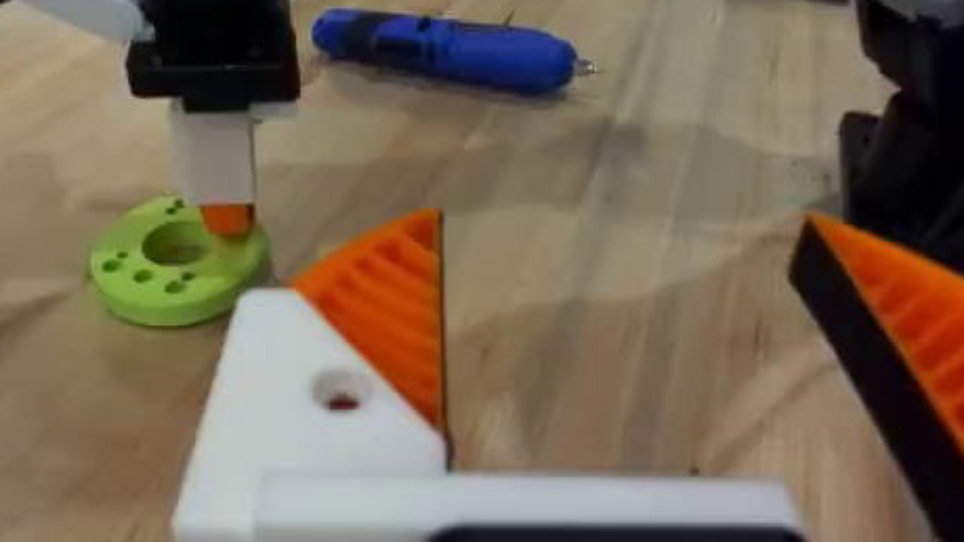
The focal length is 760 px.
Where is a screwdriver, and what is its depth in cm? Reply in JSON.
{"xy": [511, 59], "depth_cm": 55.6}
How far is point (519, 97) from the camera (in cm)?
57.6
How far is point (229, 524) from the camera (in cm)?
12.2
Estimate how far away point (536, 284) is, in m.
0.414
